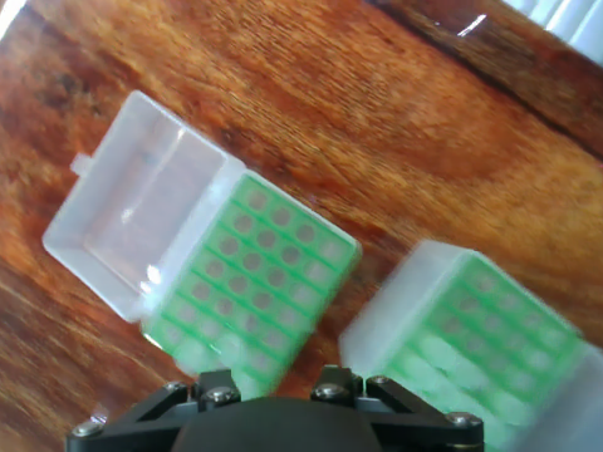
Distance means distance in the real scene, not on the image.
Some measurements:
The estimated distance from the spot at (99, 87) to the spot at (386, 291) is 29 cm.
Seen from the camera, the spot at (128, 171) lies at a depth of 41 cm.
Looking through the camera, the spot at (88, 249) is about 42 cm away.
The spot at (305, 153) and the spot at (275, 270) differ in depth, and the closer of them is the spot at (275, 270).
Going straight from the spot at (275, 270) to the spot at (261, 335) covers 4 cm.
